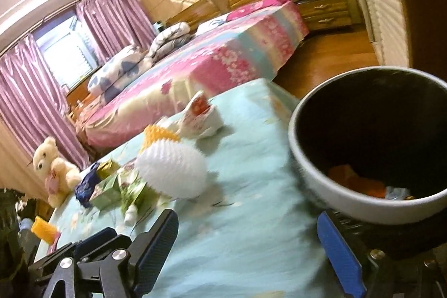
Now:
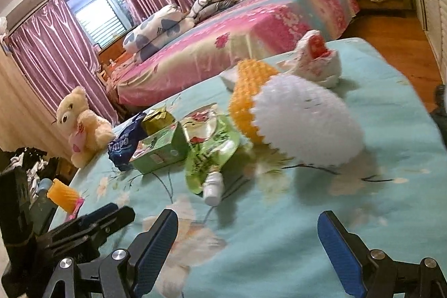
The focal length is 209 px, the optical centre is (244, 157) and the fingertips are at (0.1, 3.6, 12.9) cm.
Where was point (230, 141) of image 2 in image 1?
[141, 184]
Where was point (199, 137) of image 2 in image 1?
[127, 182]
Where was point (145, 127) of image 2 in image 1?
[99, 174]
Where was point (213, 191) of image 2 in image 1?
[131, 217]
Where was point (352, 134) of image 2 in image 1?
[197, 177]
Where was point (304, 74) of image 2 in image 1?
[188, 131]
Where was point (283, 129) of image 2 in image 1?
[153, 179]
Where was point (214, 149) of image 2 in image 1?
[133, 190]
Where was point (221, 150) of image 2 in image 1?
[135, 191]
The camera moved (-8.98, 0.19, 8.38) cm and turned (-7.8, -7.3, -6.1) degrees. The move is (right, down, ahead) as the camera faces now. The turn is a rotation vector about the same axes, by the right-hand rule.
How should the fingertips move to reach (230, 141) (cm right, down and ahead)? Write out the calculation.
In image 1: (141, 184)
Lens distortion: too large to triangulate
Depth by eye ~ 18.5 cm
Right of the camera = (x - centre x) * depth / focal length = (230 - 244) * 18.5 / 209 = -1.2 cm
Down from the camera = (y - centre y) * depth / focal length = (141 - 157) * 18.5 / 209 = -1.4 cm
From the fingertips = (right, down, depth) - fingertips = (-1.2, -1.4, 18.5) - (0.1, 3.6, 12.9) = (-1.3, -5.0, 5.6) cm
Between the fingers? no
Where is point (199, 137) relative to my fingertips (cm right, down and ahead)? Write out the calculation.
In image 1: (127, 182)
Lens distortion: too large to triangulate
Depth by eye ~ 20.7 cm
Right of the camera ~ -4.6 cm
Down from the camera ~ -2.1 cm
From the fingertips = (right, down, depth) - fingertips = (-4.6, -2.1, 20.7) - (0.1, 3.6, 12.9) = (-4.7, -5.7, 7.8) cm
Between the fingers? no
